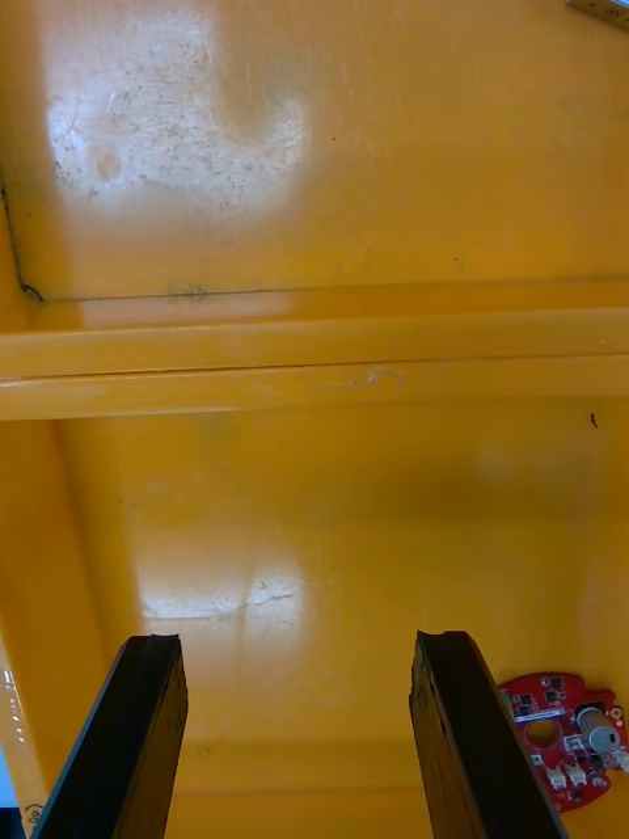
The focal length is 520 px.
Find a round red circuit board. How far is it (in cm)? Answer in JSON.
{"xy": [564, 736], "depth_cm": 29.1}
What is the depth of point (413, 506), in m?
0.259
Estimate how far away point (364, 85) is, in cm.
20.4
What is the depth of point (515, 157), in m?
0.211
